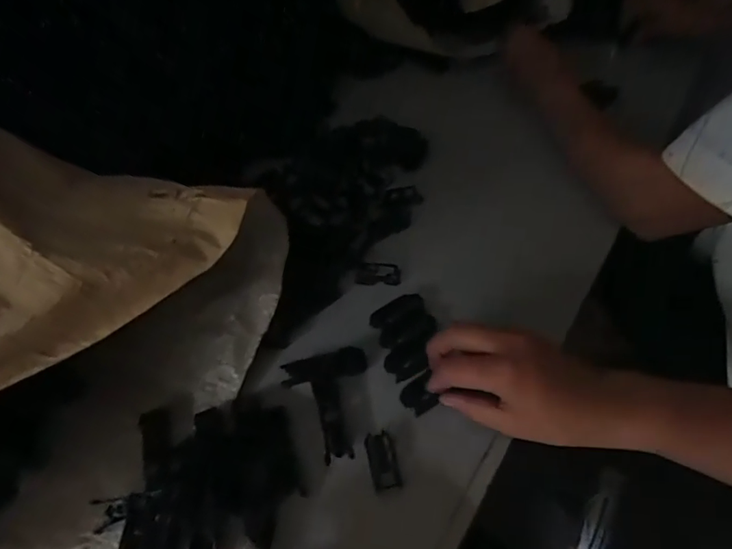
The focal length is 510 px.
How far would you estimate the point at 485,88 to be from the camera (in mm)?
801

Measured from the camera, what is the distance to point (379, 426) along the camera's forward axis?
36.9 centimetres

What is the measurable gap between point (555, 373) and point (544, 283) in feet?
0.993

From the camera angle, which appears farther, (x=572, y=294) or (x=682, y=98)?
(x=682, y=98)

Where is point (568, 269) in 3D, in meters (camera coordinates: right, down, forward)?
(0.237, -0.006, 0.590)

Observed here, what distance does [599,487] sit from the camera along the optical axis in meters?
0.421

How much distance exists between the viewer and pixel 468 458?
34.9 centimetres

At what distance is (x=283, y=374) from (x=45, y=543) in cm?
18.4

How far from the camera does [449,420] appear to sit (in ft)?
1.202

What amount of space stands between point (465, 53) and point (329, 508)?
0.700m

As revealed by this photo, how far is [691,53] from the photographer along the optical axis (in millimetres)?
657

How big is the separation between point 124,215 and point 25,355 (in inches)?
3.77

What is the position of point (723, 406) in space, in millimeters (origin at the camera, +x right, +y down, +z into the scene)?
(231, 86, 324)

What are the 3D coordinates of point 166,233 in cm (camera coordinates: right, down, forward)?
(-11.9, -2.5, 30.7)

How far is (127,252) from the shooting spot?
29.0 centimetres

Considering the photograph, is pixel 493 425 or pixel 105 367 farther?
pixel 105 367

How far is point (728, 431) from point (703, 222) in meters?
0.201

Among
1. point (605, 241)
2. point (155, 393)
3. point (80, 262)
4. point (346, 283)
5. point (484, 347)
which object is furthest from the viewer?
point (605, 241)

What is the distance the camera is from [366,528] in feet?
1.055

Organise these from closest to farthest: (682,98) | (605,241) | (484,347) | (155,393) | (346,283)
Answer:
(484,347) < (155,393) < (346,283) < (605,241) < (682,98)

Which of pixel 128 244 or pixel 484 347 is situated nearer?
pixel 128 244

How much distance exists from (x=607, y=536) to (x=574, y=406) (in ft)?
0.557

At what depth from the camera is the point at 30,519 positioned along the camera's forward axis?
34.7 centimetres
